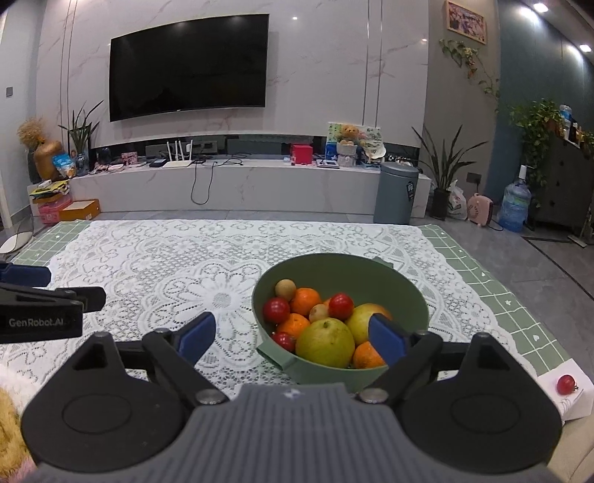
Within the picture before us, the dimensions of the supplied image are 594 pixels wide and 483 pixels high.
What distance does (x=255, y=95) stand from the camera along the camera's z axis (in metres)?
1.671

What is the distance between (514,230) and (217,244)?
248.4 cm

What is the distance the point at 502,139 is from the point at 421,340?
9.078 ft

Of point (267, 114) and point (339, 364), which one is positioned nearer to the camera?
point (339, 364)

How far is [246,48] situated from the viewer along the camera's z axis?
1.495 meters

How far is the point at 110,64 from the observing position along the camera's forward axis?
4.673 feet

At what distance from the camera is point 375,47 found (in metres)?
1.575

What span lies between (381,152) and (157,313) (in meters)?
1.900

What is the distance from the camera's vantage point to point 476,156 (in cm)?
196.1

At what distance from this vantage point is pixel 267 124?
6.083 feet

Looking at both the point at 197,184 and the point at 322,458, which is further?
the point at 197,184

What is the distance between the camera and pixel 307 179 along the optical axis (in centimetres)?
179.9

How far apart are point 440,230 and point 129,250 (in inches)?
30.56

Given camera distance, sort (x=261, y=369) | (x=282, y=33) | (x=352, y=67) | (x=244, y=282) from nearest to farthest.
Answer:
(x=261, y=369)
(x=244, y=282)
(x=282, y=33)
(x=352, y=67)

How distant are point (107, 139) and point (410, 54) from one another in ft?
8.249

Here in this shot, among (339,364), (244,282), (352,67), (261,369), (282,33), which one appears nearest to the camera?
(339,364)

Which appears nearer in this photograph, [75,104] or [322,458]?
[322,458]

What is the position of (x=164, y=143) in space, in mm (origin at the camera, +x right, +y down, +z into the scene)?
(-984, -815, 1863)

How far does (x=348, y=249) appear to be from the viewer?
574 mm

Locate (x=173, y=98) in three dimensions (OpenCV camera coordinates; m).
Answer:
(-0.842, -1.073, 1.634)

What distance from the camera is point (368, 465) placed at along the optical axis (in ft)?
0.119

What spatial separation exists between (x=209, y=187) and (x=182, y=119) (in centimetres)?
61.0

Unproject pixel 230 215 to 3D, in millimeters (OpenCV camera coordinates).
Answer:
(-410, -230, 1808)
